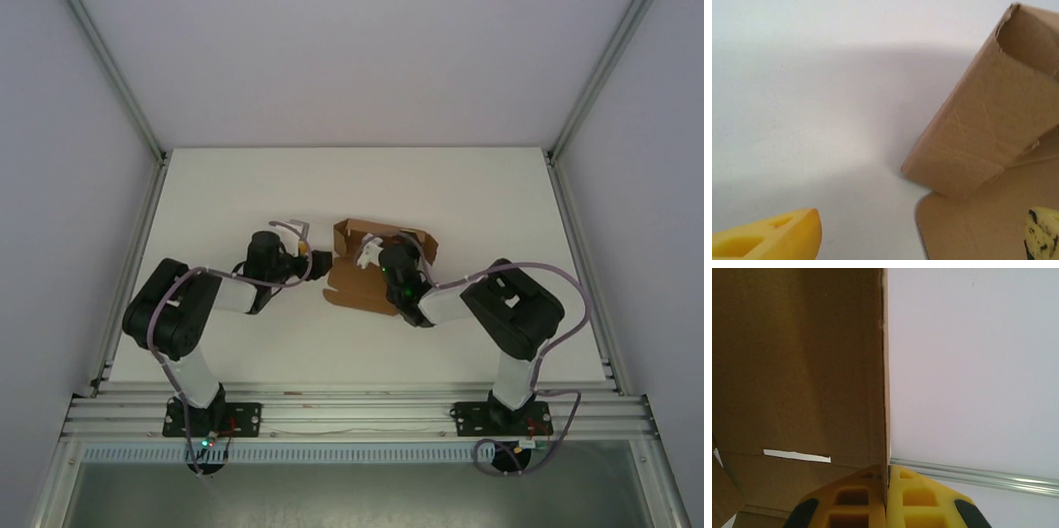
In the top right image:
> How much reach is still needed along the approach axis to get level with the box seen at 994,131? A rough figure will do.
0.04 metres
